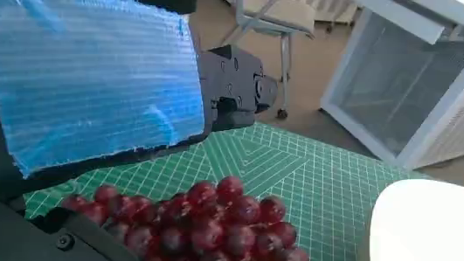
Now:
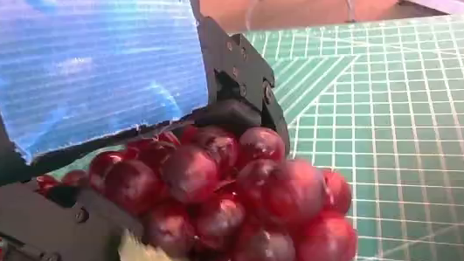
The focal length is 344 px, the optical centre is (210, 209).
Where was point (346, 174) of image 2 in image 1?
[295, 228]
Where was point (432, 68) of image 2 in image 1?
[346, 182]
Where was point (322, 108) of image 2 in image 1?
[285, 186]
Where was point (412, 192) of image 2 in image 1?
[327, 247]
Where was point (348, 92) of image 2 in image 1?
[300, 181]
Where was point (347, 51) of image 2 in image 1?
[302, 154]
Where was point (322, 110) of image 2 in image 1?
[285, 187]
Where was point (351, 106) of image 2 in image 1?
[301, 190]
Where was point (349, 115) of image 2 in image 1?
[300, 195]
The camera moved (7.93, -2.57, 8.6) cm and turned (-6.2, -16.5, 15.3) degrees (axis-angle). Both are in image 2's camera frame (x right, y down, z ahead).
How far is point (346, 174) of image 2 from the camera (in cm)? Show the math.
Match in image 1: (295, 228)
Lens distortion: small
Without the rotation = (295, 228) rotated by (6.2, 16.5, -15.3) degrees = (408, 150)
Shift in x = 408 - 346 = 62 px
Pixels from centre = 408 - 210 = 198 px
Depth = (focal length × move right - pixels from centre × move ahead) / shift = (344 × 7.93 - 198 × 8.6) / 62 = (2727.92 - 1702.8) / 62 = 1025.12 / 62 = 16.5 cm
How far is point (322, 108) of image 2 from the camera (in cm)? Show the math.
Match in image 1: (285, 186)
Lens distortion: small
Without the rotation = (285, 186) rotated by (6.2, 16.5, -15.3) degrees = (385, 108)
Shift in x = 385 - 322 = 63 px
Pixels from centre = 385 - 210 = 175 px
Depth = (focal length × move right - pixels from centre × move ahead) / shift = (344 × 7.93 - 175 × 8.6) / 63 = (2727.92 - 1505) / 63 = 1222.92 / 63 = 19.4 cm
